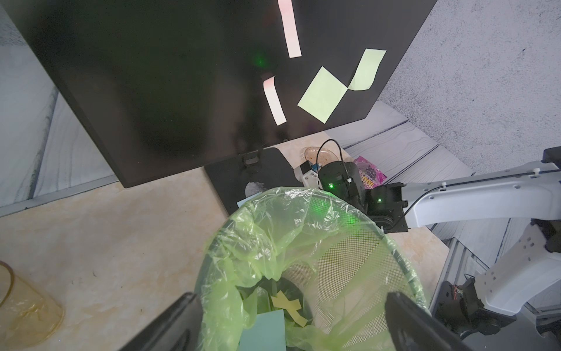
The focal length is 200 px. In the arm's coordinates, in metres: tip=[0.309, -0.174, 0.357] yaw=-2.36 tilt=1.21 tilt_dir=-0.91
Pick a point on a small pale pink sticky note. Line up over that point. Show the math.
Small pale pink sticky note: at (269, 89)
Spot straight below the gripper: (244, 328)
Gap right in the image ≈ -0.010 m, after correcting for the viewing angle (in raw pixels, the point is right of the landing spot)
Gap up in the image ≈ 0.274 m
Image right, in the arm's axes = (cos(yaw), sin(yaw)) = (cos(-2.36), sin(-2.36)) = (-0.710, -0.704)
Image up, in the arm's axes = (-sin(yaw), cos(yaw)) = (0.704, -0.710)
Move = gap right * image right + gap up * image up = -0.010 * (-0.710, -0.704) + 0.274 * (0.704, -0.710) = (0.200, -0.188) m
Goal = tip + move = (0.309, -0.174) + (0.200, -0.188) = (0.509, -0.362) m
Length of the move = sqrt(0.200^2 + (-0.188)^2) = 0.274 m
Lined up already (within 0.02 m)? 0.274 >= 0.02, so no
